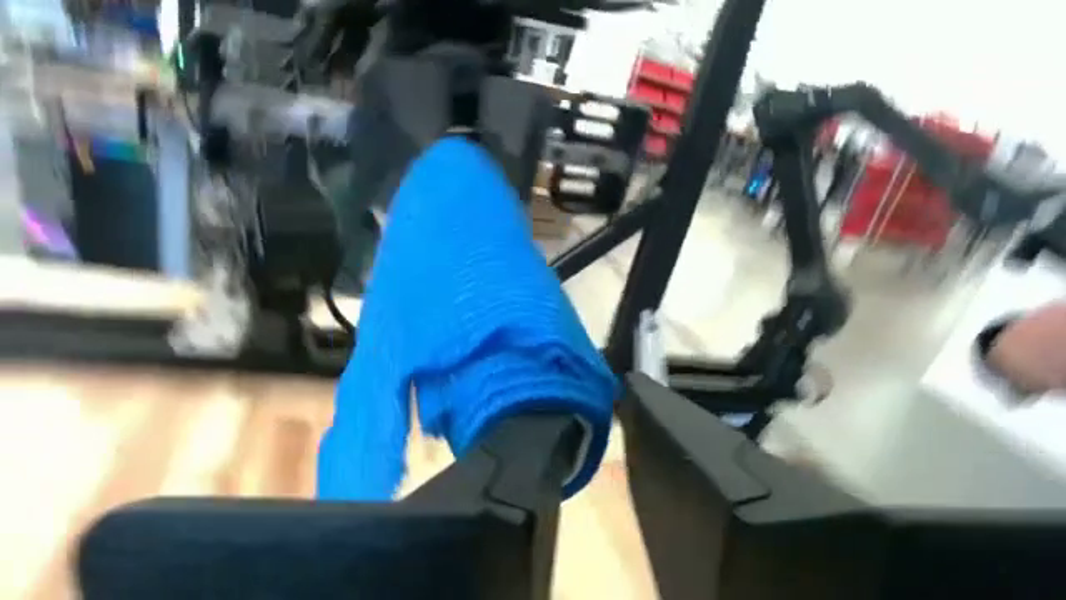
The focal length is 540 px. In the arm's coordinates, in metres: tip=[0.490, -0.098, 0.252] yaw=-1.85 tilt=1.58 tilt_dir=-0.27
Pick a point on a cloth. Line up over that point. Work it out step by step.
Cloth: at (475, 325)
Where the gripper would land: (586, 398)
Gap right in the image ≈ -0.025 m
Gap up in the image ≈ 0.005 m
Image right, in the arm's axes = (cos(yaw), sin(yaw)) = (cos(-1.85), sin(-1.85)) = (-0.276, -0.961)
Image up, in the arm's axes = (-sin(yaw), cos(yaw)) = (0.961, -0.276)
Move = gap right × image right + gap up × image up = -0.025 × (-0.276, -0.961) + 0.005 × (0.961, -0.276) = (0.012, 0.023) m
Goal = tip + move = (0.490, -0.098) + (0.012, 0.023) = (0.502, -0.075) m
Distance to move = √(0.012² + 0.023²) = 0.026 m
Lined up to begin with (within 0.02 m)? 0.026 ≥ 0.02, so no
